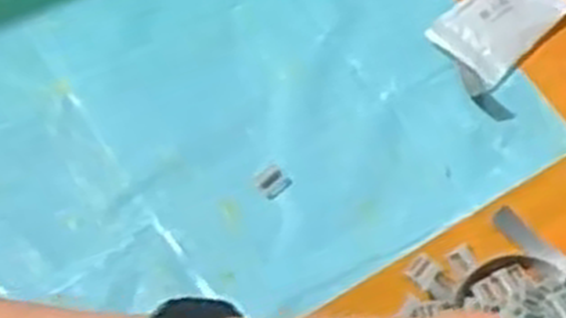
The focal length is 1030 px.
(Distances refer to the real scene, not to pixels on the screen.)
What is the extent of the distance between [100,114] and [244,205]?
0.076m

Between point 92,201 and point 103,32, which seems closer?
point 92,201

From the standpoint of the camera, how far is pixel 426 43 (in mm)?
461

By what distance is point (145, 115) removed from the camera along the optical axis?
446 millimetres

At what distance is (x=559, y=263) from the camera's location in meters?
0.397

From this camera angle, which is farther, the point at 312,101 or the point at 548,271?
the point at 312,101

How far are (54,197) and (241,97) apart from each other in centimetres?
8.9

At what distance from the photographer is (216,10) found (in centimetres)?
47.7

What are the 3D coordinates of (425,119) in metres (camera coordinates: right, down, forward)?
(0.062, -0.017, 0.445)

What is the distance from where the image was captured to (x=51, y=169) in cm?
43.0

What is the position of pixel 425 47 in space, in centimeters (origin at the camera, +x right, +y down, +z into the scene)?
(6.4, -5.0, 46.1)

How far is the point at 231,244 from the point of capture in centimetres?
41.2

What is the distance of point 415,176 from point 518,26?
0.092 metres

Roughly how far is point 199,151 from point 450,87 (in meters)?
0.113

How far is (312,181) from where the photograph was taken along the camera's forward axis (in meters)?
0.428

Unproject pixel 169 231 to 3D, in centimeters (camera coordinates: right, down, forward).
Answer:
(-4.5, 2.9, 41.4)

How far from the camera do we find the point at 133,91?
1.486 feet

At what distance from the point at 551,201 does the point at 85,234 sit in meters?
0.190

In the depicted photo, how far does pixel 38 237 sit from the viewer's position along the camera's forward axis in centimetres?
41.5

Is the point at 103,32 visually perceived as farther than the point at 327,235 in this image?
Yes

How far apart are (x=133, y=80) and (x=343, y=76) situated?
3.60 inches
